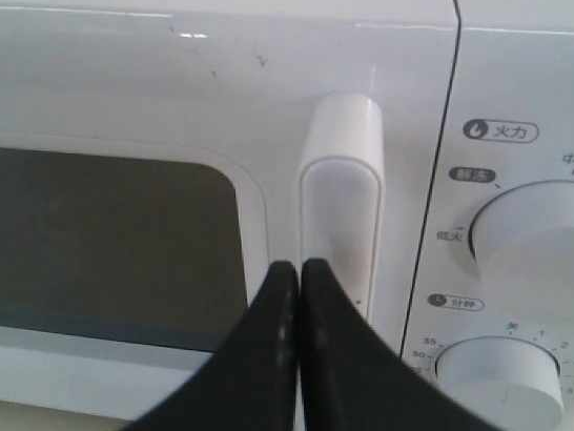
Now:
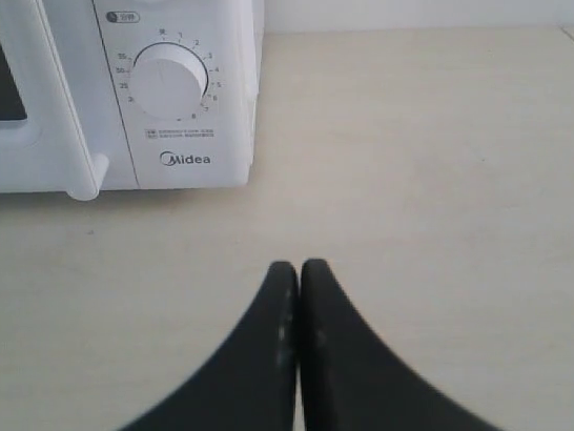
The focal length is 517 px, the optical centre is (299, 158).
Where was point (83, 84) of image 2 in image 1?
hidden
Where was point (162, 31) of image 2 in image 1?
[512, 325]
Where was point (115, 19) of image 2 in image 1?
[441, 303]
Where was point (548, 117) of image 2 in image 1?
out of view
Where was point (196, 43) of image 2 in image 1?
[562, 345]
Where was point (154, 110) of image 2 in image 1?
hidden
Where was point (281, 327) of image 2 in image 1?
on the gripper
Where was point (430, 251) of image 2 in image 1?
out of view
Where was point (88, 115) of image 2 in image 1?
hidden
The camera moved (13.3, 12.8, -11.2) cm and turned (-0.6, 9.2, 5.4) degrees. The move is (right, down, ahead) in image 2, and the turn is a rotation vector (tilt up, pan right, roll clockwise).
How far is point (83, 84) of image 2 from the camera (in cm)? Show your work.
Same point in image 1: hidden, so can't triangulate
Estimated depth ≈ 33.3 cm
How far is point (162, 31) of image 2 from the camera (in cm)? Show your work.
Same point in image 1: (512, 325)
Lens distortion: small
Corrected for the turn = (512, 325) rotated by (0.6, -9.2, -5.4) degrees = (433, 295)
Disparity in x = 433 − 162 = 271 px
Pixels from centre = 433 − 299 = 134 px
Depth = (focal length × move right − pixels from centre × move ahead) / disparity = (517 × 13.3 − 134 × (-11.2)) / 271 = (6876.1 − (-1500.8)) / 271 = 8376.9 / 271 = 30.9 cm
